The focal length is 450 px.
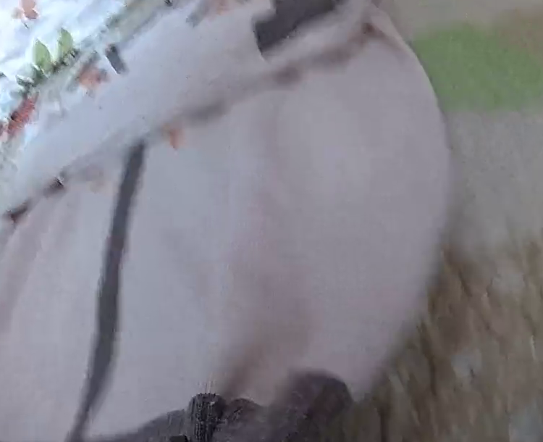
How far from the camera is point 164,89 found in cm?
38.1

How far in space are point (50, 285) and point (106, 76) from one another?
10.97 inches

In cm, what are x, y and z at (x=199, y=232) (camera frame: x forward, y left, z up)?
(26.4, 4.3, -0.6)

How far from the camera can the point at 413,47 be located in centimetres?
25.3

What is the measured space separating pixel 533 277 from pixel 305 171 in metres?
0.130

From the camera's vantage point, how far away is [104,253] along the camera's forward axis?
0.309 metres

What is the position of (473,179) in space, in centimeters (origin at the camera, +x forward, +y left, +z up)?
(18.6, -9.0, 2.3)

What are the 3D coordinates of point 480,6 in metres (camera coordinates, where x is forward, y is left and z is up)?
(0.248, -0.140, 0.149)

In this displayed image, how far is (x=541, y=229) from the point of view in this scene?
0.159m

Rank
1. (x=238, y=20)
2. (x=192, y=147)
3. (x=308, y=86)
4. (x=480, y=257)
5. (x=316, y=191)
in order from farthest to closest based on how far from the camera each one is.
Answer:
1. (x=238, y=20)
2. (x=192, y=147)
3. (x=308, y=86)
4. (x=316, y=191)
5. (x=480, y=257)

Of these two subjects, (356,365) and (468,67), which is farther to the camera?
(468,67)

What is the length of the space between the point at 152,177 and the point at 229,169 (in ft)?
0.251

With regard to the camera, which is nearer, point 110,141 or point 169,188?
point 169,188

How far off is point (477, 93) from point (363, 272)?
11.5 centimetres

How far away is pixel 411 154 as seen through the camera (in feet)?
0.700

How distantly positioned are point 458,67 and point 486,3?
7.5 centimetres

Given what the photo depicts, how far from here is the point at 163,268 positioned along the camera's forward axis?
26.5 centimetres

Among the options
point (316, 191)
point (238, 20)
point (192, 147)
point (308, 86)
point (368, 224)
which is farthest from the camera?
point (238, 20)

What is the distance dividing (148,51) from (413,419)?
0.439m

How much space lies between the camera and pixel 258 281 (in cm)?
21.9

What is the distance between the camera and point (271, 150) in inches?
10.49

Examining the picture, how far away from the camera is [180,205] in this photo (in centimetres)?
28.9

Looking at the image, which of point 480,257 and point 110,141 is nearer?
point 480,257
